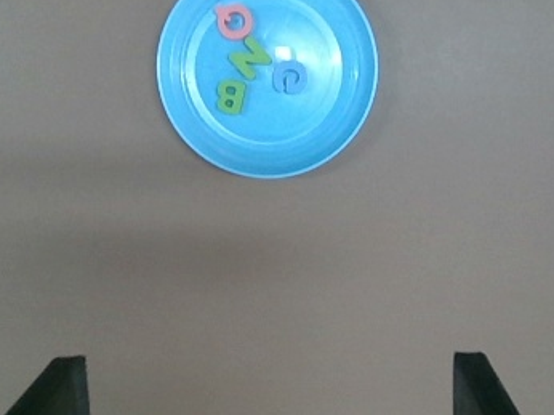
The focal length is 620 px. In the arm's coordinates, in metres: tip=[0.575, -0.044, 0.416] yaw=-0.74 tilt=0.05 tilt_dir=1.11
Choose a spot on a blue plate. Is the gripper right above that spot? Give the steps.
Blue plate: at (266, 47)
Where the gripper would land: (302, 173)
Error right in the image ≈ -0.031 m
Error up in the image ≈ 0.118 m
Image right, in the arm's axes = (cos(yaw), sin(yaw)) = (cos(-0.74), sin(-0.74)) = (0.738, -0.674)
Image up, in the arm's axes = (-sin(yaw), cos(yaw)) = (0.674, 0.738)
Move = error right × image right + error up × image up = -0.031 × (0.738, -0.674) + 0.118 × (0.674, 0.738) = (0.057, 0.108) m
Target = tip + move = (0.575, -0.044) + (0.057, 0.108) = (0.632, 0.064) m
Length of the move = √(0.057² + 0.108²) = 0.122 m
Lined up (within 0.02 m)? 0.122 ≥ 0.02, so no
